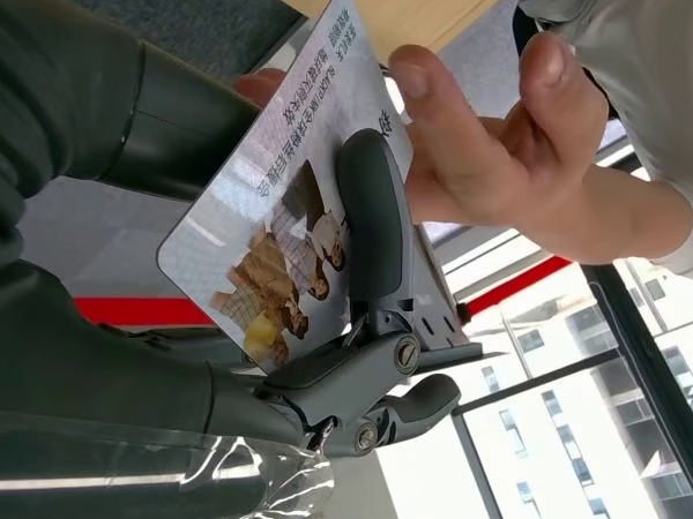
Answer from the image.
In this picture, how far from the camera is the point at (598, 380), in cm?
~313.3 centimetres.
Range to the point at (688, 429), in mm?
~2608 millimetres.
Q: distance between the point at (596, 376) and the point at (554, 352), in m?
~0.309 metres.
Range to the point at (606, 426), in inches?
~120.3 inches.
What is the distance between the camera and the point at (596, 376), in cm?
~315.0 centimetres.
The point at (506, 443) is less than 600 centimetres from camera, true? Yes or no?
Yes.
